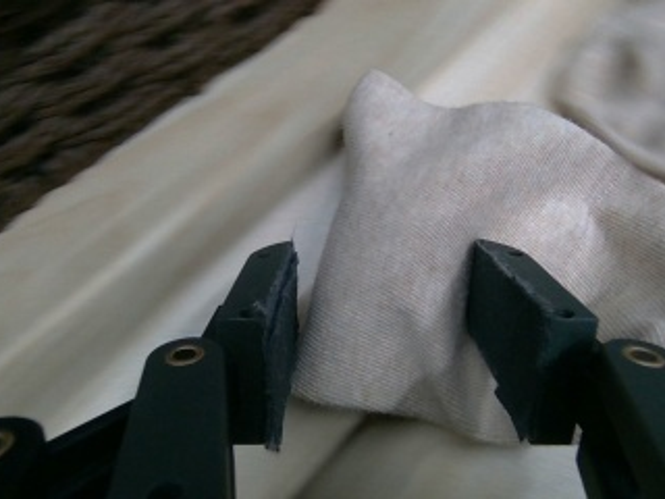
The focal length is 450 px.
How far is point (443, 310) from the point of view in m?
0.091

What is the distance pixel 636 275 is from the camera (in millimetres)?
94

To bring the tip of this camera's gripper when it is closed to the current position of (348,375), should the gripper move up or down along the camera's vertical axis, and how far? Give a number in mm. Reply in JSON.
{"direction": "down", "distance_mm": 17}

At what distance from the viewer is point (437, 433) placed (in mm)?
98

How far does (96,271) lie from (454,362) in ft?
0.305

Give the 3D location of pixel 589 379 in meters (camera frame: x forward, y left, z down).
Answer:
(0.066, -0.038, 0.019)

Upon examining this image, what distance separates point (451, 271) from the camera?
3.67 inches

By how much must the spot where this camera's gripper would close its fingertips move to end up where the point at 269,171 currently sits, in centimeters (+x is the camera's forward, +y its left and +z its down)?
(2.0, 3.1, -3.0)

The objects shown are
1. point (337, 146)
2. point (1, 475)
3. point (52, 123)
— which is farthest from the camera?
point (337, 146)

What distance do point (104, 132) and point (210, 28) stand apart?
42 millimetres

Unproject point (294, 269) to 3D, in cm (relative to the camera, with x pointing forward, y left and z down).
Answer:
(9.3, 0.8, 0.4)

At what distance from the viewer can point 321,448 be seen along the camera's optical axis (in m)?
0.103

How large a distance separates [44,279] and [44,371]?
2.4cm

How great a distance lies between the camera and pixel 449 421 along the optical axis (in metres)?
0.093

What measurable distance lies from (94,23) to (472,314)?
0.359 ft

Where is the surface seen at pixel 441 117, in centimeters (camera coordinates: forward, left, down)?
(10.8, -2.6, -3.2)

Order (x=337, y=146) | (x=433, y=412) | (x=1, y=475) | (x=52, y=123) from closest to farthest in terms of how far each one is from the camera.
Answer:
1. (x=1, y=475)
2. (x=433, y=412)
3. (x=52, y=123)
4. (x=337, y=146)

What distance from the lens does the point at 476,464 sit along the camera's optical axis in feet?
0.328

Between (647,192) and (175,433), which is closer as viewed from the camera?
(175,433)

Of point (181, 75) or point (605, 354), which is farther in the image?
point (181, 75)

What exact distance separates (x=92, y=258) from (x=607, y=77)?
16.9 cm

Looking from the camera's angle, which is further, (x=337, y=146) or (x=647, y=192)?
(x=337, y=146)

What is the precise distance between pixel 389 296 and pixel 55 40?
95 millimetres

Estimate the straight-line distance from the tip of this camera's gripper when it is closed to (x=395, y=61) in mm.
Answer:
81

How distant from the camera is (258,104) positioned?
0.469 ft

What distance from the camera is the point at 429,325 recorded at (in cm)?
9.0

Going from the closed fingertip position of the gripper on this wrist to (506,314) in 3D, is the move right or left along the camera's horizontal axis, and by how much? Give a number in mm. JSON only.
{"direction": "right", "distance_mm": 18}
